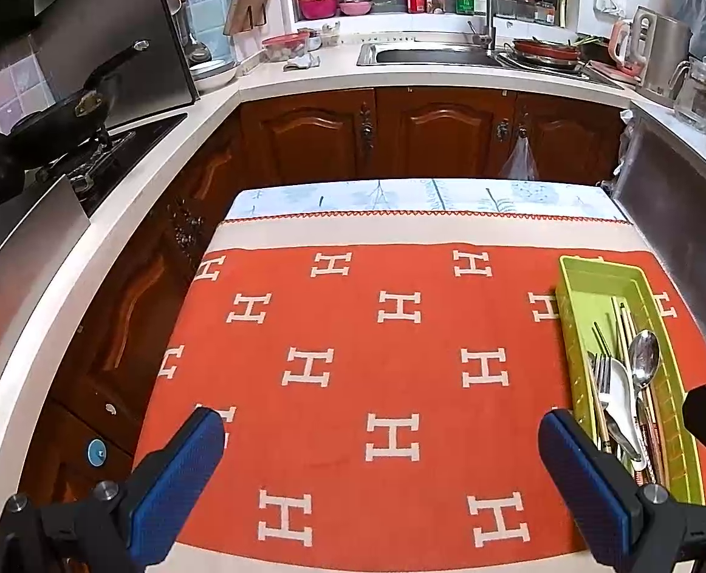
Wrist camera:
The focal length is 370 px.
point (319, 306) to the orange cloth at (380, 381) dist	12 cm
distance between point (271, 197) and point (327, 167)	43 cm
which nearer the orange cloth at (380, 381) vs point (271, 197)	the orange cloth at (380, 381)
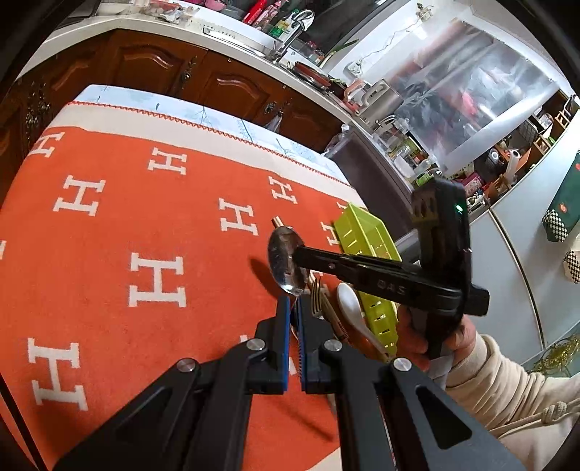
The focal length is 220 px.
the metal spoon at (280, 261) to the green slotted rack at (366, 246) dist	15 cm
distance between point (166, 120) and the white ceramic spoon at (348, 304)	36 cm
which nearer the green slotted rack at (366, 246) vs the white ceramic spoon at (348, 304)	the white ceramic spoon
